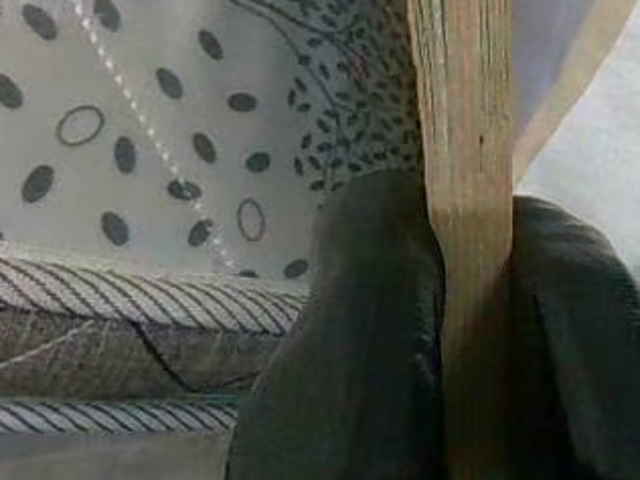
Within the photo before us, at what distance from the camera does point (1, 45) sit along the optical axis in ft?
0.59

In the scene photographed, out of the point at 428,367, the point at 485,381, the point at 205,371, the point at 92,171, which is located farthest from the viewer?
the point at 205,371

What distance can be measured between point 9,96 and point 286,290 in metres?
0.09

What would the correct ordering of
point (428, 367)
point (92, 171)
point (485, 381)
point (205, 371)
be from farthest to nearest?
point (205, 371)
point (92, 171)
point (485, 381)
point (428, 367)

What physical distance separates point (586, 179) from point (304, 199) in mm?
77

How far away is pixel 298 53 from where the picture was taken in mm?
232

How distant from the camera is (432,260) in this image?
77 mm

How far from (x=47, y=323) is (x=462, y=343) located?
127 millimetres

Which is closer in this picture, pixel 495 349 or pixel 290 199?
pixel 495 349

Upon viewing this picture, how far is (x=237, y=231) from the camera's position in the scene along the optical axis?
0.22 metres

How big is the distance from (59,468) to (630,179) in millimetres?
586

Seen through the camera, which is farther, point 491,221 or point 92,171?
point 92,171

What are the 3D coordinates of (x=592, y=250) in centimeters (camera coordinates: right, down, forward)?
(2.5, 0.1, 7.5)

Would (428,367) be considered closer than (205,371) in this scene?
Yes

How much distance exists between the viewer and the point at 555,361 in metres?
0.07

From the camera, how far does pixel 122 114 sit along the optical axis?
0.649 feet

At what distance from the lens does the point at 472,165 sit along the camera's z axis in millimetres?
80

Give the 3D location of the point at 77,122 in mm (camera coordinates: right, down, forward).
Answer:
(-54, -27, 191)

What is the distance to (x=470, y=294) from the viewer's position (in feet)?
0.27

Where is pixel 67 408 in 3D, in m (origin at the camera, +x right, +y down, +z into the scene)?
(-0.064, 0.043, 0.223)

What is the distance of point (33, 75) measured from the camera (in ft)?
0.60

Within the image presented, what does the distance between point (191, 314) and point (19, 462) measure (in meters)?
0.52

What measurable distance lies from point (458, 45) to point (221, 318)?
146mm
